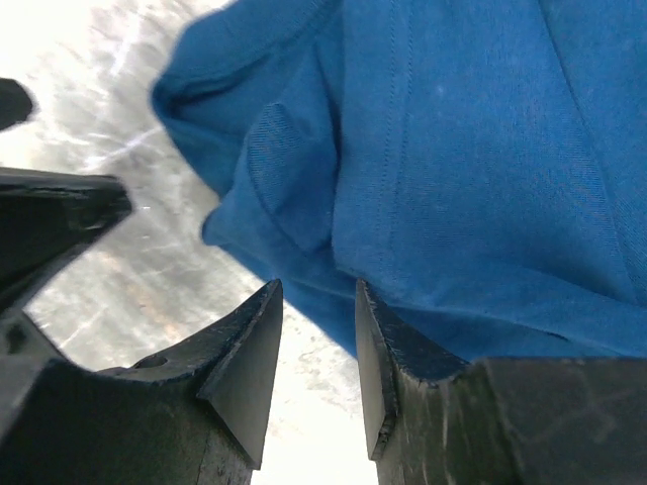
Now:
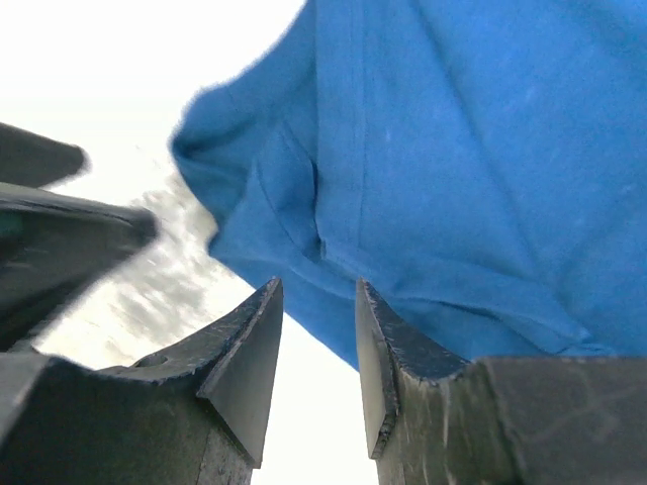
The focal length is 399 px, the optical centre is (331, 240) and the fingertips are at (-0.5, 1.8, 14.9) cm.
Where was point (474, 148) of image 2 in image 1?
[566, 109]
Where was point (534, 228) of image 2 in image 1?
[633, 226]
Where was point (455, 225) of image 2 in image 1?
[523, 217]
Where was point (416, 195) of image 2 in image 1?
[473, 173]
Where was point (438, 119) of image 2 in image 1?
[516, 68]
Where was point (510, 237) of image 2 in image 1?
[599, 236]
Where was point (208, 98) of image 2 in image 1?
[200, 31]
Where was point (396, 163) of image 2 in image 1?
[450, 129]
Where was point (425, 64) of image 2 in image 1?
out of view
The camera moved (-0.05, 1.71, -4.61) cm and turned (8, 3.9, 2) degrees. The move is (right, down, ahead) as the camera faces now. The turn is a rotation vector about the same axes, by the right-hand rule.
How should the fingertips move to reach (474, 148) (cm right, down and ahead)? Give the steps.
Match in image 1: (566, 109)
Lens distortion: small
Without the rotation = (566, 109) rotated by (-8, -3.9, -2) degrees = (520, 165)
Parallax in x = 520 - 474 = 46 px
Pixels from centre = 520 - 331 = 189 px
Depth = (focal length * move right - pixels from centre * move ahead) / parallax = (399 * (-0.05) - 189 * (-4.61)) / 46 = (-19.95 - (-871.29)) / 46 = 851.34 / 46 = 18.5 cm
Right of the camera = (x - centre x) * depth / focal length = (474 - 331) * 18.5 / 399 = 6.6 cm
Down from the camera = (y - centre y) * depth / focal length = (148 - 240) * 18.5 / 399 = -4.3 cm
From the fingertips = (right, down, depth) - fingertips = (6.6, -4.3, 18.5) - (-0.5, 1.8, 14.9) = (7.1, -6.1, 3.6) cm
Would the fingertips close on that exact spot? no
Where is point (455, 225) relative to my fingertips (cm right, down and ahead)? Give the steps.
Match in image 1: (523, 217)
Lens distortion: small
Without the rotation = (523, 217) rotated by (-8, -3.9, -2) degrees = (491, 267)
Parallax in y = 267 - 225 = 42 px
Pixels from centre = 267 - 240 = 27 px
Depth = (focal length * move down - pixels from centre * move ahead) / parallax = (399 * 1.71 - 27 * (-4.61)) / 42 = (682.29 - (-124.47)) / 42 = 806.76 / 42 = 19.2 cm
Right of the camera = (x - centre x) * depth / focal length = (455 - 331) * 19.2 / 399 = 6.0 cm
Down from the camera = (y - centre y) * depth / focal length = (225 - 240) * 19.2 / 399 = -0.7 cm
From the fingertips = (right, down, depth) - fingertips = (6.0, -0.7, 19.2) - (-0.5, 1.8, 14.9) = (6.5, -2.5, 4.3) cm
Would the fingertips close on that exact spot? no
